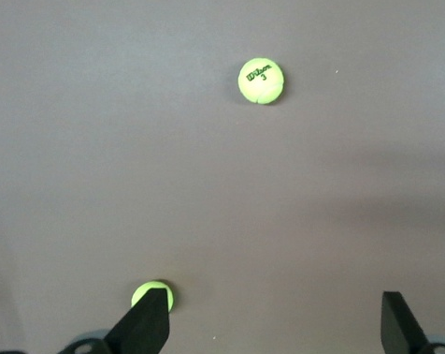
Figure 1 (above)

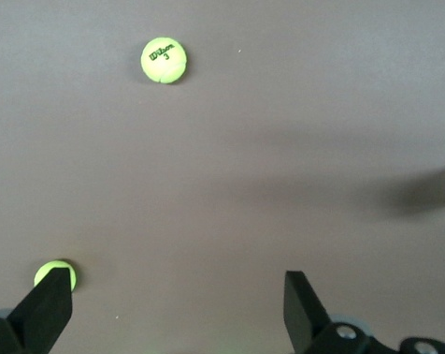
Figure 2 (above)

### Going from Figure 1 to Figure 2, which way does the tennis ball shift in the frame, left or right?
left

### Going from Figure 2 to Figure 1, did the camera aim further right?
no

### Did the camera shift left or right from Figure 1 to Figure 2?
right

